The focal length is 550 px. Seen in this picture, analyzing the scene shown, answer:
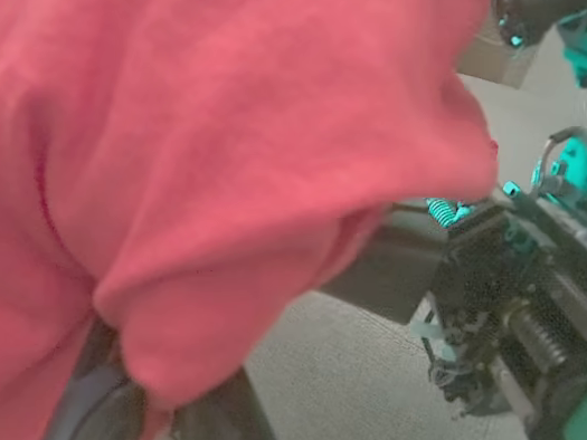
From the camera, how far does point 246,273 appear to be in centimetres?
7.8

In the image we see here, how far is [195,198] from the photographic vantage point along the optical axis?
0.244 feet

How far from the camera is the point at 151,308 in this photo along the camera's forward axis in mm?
77

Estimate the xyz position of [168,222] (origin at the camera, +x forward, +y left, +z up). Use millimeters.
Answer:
(74, 17, 0)

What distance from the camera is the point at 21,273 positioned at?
0.284ft

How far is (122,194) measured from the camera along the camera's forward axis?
0.078m

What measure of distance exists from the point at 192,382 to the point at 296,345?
395 millimetres

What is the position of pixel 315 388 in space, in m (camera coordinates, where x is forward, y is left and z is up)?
(0.459, -0.017, -0.137)

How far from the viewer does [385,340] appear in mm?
441

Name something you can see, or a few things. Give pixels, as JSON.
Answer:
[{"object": "clothing", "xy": [155, 153]}]

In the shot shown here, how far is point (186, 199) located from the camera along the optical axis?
74 mm

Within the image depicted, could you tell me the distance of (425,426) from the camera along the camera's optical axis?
0.437m
